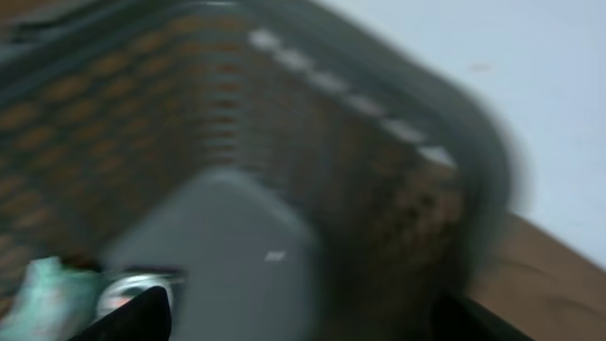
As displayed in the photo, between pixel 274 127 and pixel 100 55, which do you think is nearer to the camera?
pixel 100 55

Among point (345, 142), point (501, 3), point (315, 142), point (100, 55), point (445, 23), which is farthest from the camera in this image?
point (445, 23)

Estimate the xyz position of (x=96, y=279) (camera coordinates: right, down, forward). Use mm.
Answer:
(-211, 111, 361)

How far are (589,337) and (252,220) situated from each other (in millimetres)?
456

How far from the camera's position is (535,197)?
503 millimetres

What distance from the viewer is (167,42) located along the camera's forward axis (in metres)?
0.312

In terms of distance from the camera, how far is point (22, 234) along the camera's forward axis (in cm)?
29.1

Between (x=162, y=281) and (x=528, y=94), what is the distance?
0.467 meters

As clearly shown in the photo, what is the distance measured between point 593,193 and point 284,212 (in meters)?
0.385

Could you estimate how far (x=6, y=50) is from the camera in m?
0.220

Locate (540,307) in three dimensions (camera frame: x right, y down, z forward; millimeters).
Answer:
(312, 179, 469)

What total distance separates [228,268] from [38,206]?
195 millimetres

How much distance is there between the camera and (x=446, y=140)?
25.2cm

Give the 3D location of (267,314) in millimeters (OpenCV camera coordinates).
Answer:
(-38, 156, 386)

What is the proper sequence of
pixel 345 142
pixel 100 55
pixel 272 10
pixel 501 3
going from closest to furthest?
pixel 100 55, pixel 272 10, pixel 345 142, pixel 501 3

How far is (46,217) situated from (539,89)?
51.9 cm

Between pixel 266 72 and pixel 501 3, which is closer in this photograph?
pixel 266 72

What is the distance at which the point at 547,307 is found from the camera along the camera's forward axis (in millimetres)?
470

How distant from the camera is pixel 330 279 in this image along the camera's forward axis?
16.53 inches

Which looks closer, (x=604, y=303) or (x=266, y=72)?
(x=266, y=72)

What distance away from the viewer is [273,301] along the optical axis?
1.297 feet

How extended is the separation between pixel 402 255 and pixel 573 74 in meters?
0.272

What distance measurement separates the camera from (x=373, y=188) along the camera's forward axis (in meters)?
0.332
